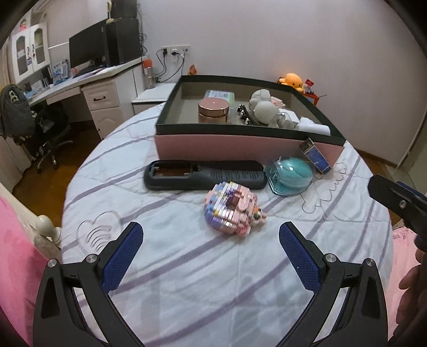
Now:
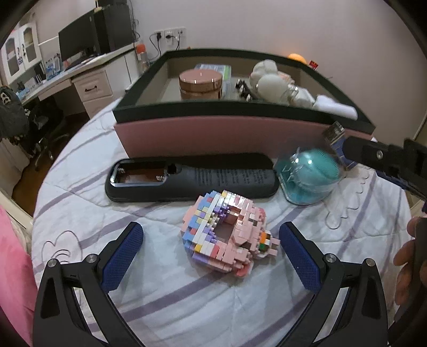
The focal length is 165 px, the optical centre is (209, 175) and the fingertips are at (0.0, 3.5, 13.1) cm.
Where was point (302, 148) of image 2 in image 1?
[283, 157]
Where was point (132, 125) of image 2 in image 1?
[166, 137]
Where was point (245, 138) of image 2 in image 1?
[244, 150]
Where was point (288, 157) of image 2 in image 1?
[273, 163]
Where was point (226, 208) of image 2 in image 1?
[232, 191]
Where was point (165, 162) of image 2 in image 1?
[190, 164]
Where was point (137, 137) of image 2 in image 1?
[169, 146]
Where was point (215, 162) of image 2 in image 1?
[223, 165]
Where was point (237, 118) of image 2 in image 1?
[239, 136]
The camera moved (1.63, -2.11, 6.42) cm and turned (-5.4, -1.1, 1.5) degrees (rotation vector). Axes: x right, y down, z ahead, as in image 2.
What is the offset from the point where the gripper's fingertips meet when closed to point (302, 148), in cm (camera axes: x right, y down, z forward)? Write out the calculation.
In image 1: (283, 157)
Lens distortion: too large to triangulate
Depth by eye ≈ 12.9 cm
Right of the camera ≈ 8.2 cm
Down from the camera ≈ -2.4 cm
Offset = (right, down, depth) − fingertips = (8.2, -2.4, 12.9) − (0.0, 3.5, 13.1) = (8.2, -5.9, -0.2) cm
If I closed now, would that point be between the fingertips? no
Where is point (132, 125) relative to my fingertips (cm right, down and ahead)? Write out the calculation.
In image 1: (166, 137)
Lens distortion: too large to triangulate
Depth by eye ≈ 11.9 cm
Right of the camera ≈ -6.3 cm
Down from the camera ≈ -4.1 cm
Offset = (right, down, depth) − fingertips = (-6.3, -4.1, 11.9) − (0.0, 3.5, 13.1) = (-6.3, -7.6, -1.2) cm
If I closed now, would that point be between the fingertips? no
